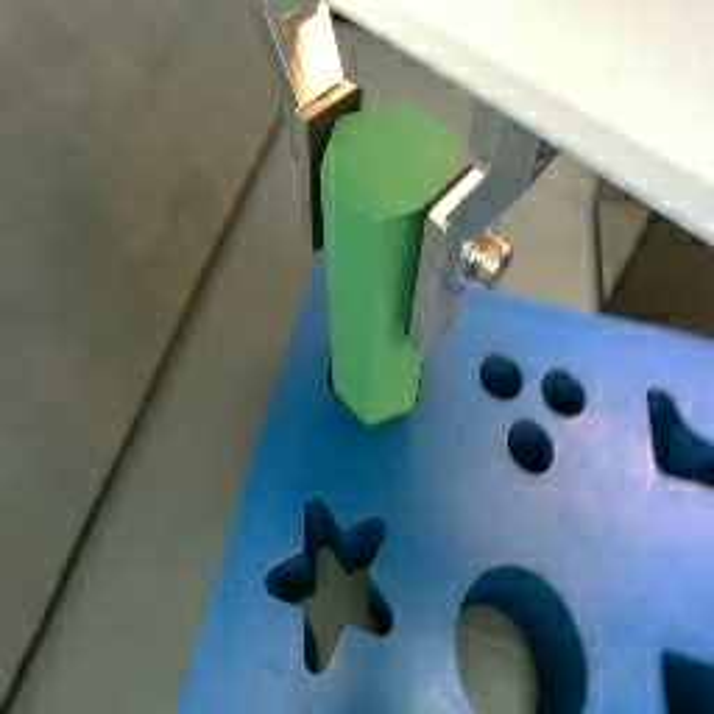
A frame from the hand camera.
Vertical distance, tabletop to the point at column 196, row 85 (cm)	5
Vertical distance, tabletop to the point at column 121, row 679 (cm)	0
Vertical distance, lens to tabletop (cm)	21
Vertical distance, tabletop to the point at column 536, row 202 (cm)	0
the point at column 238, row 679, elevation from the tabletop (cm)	5
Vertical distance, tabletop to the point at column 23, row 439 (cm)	4
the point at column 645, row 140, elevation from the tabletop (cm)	17
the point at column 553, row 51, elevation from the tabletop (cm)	17
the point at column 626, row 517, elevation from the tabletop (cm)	5
